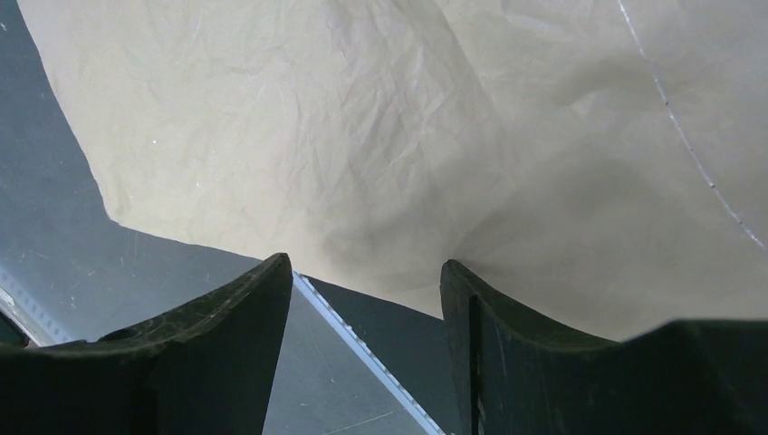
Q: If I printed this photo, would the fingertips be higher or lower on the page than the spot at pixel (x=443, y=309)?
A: higher
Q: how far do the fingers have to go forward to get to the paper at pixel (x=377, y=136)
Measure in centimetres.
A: 2.9 cm
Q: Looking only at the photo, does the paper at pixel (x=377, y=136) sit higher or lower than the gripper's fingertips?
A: higher
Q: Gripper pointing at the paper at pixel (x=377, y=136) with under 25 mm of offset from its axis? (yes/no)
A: no
